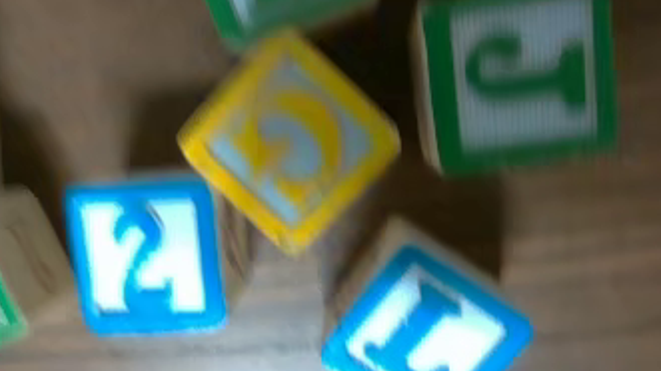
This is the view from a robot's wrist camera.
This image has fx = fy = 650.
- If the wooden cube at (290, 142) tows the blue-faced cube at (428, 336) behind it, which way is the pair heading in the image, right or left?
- Left
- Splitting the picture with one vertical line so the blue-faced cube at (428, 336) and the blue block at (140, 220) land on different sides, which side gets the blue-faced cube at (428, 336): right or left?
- Right
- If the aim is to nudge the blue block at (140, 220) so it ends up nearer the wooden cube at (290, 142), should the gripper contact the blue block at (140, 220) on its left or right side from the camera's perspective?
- Left
